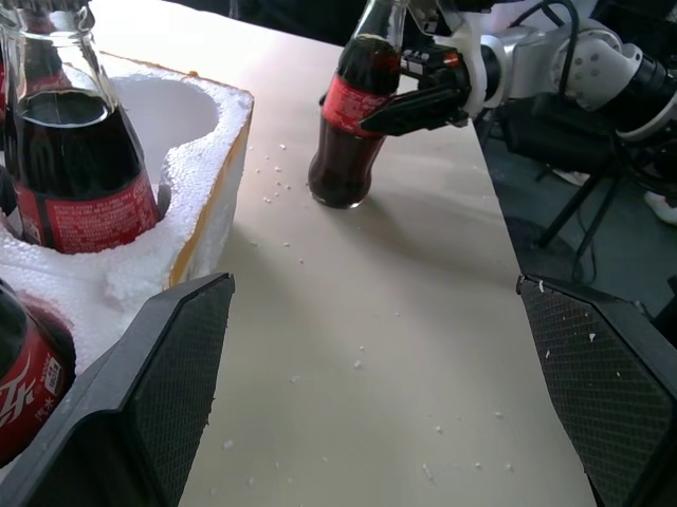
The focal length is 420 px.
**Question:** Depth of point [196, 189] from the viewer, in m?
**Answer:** ~0.191m

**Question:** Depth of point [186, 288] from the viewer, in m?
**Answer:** ~0.086m

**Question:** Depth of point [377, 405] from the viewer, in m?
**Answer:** ~0.243m

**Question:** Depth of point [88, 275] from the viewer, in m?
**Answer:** ~0.149m

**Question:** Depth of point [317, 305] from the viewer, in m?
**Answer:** ~0.282m

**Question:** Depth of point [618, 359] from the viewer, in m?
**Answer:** ~0.067m

